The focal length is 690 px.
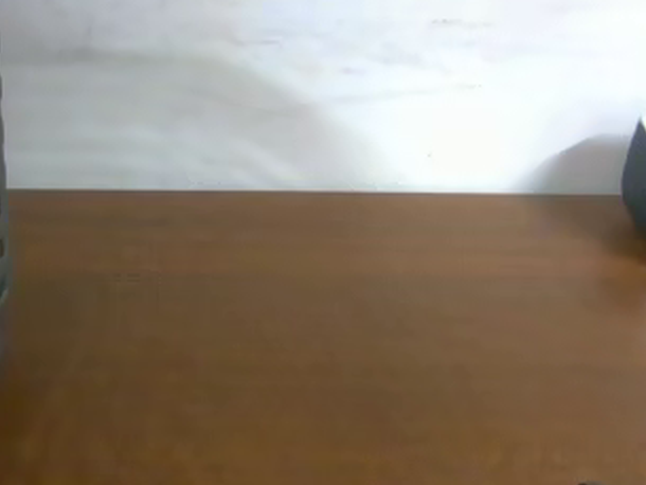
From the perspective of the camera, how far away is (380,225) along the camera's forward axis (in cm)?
57.9

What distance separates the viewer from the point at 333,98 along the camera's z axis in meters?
0.61

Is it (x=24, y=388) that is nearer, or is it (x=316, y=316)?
(x=24, y=388)

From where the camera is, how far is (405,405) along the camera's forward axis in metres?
0.38

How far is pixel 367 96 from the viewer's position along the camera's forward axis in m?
0.61

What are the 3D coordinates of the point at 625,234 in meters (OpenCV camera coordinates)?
(0.240, -0.005, 0.588)

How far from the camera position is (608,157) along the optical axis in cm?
65.0

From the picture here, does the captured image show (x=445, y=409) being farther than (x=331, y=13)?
No

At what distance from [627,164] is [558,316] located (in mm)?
203

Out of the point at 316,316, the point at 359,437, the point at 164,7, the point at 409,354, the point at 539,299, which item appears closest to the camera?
the point at 359,437

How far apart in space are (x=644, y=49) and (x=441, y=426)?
40.4cm

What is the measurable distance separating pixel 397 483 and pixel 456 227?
29.3 cm

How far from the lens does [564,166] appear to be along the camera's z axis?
2.131 ft

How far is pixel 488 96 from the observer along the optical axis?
24.29 inches

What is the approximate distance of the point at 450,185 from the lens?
25.58 inches

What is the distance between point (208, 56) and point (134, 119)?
0.285 ft

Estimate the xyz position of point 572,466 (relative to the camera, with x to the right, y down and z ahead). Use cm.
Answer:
(12.1, 11.0, 34.7)

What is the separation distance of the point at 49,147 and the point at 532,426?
46.5 centimetres

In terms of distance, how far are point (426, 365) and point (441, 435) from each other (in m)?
0.06

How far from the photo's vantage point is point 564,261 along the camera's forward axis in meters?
0.54

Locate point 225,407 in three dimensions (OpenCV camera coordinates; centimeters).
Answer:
(-5.3, 9.0, 36.6)

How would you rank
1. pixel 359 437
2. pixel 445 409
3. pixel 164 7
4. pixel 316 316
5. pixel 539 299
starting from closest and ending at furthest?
pixel 359 437 < pixel 445 409 < pixel 316 316 < pixel 539 299 < pixel 164 7
